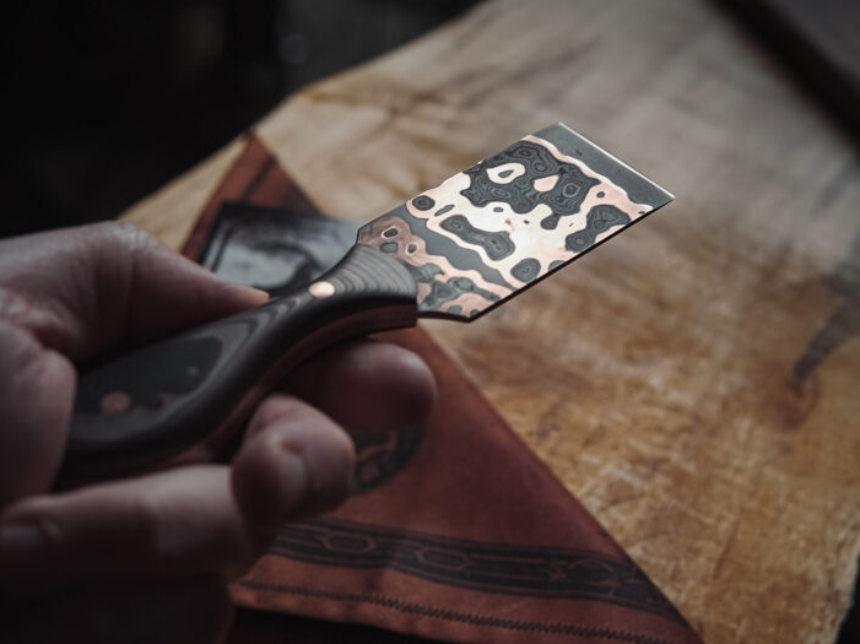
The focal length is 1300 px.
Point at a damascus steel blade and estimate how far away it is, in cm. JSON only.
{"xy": [513, 220], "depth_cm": 31.1}
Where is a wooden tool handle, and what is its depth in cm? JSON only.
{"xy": [223, 371], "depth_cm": 27.3}
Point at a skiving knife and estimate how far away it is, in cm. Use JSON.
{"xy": [362, 299], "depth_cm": 28.7}
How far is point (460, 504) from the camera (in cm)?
34.2
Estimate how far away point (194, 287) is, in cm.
30.4
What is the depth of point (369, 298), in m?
0.29
